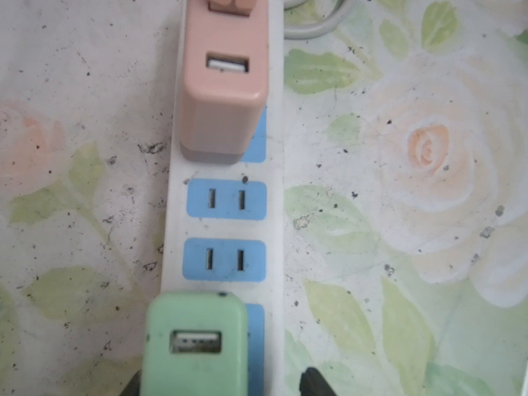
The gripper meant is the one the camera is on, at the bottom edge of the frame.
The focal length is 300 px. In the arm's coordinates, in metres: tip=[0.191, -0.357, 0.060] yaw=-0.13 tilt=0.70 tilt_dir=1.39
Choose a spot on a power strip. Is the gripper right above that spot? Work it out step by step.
Power strip: at (223, 240)
Going straight down, the gripper lands at: (226, 391)
Error right in the image ≈ -0.001 m
Error up in the image ≈ 0.046 m
Image right, in the arm's axes = (cos(yaw), sin(yaw)) = (cos(-0.13), sin(-0.13)) = (0.992, -0.130)
Image up, in the arm's axes = (-sin(yaw), cos(yaw)) = (0.130, 0.992)
Move = error right × image right + error up × image up = -0.001 × (0.992, -0.130) + 0.046 × (0.130, 0.992) = (0.005, 0.046) m
Goal = tip + move = (0.191, -0.357) + (0.005, 0.046) = (0.196, -0.311) m
Distance to move = √(0.005² + 0.046²) = 0.046 m
Lined up (within 0.02 m)? 0.046 ≥ 0.02, so no
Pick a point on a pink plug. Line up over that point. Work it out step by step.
Pink plug: at (226, 37)
Going straight down, the gripper lands at: (226, 391)
Error right in the image ≈ -0.002 m
Error up in the image ≈ 0.098 m
Image right, in the arm's axes = (cos(yaw), sin(yaw)) = (cos(-0.13), sin(-0.13)) = (0.992, -0.130)
Image up, in the arm's axes = (-sin(yaw), cos(yaw)) = (0.130, 0.992)
Move = error right × image right + error up × image up = -0.002 × (0.992, -0.130) + 0.098 × (0.130, 0.992) = (0.011, 0.097) m
Goal = tip + move = (0.191, -0.357) + (0.011, 0.097) = (0.202, -0.260) m
Distance to move = √(0.011² + 0.097²) = 0.098 m
Lined up before moving (within 0.02 m)? 0.098 ≥ 0.02, so no
